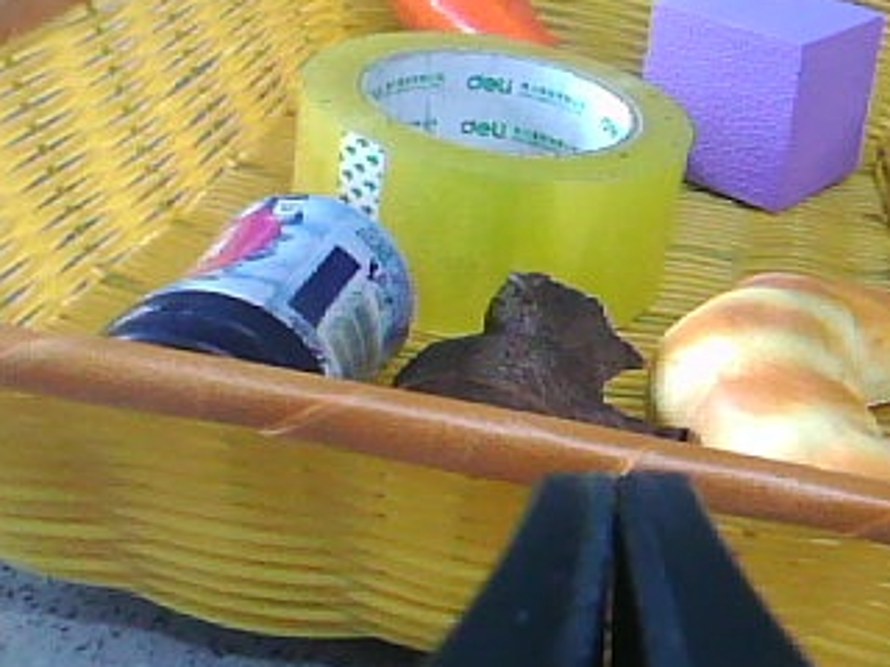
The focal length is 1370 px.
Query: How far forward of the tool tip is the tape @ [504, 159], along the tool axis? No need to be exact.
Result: 231 millimetres
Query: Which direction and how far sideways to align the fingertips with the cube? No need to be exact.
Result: 45 millimetres right
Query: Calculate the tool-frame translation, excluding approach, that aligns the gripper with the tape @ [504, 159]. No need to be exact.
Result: 31 millimetres left; 31 millimetres down
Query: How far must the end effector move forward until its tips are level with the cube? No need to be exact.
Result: 340 millimetres
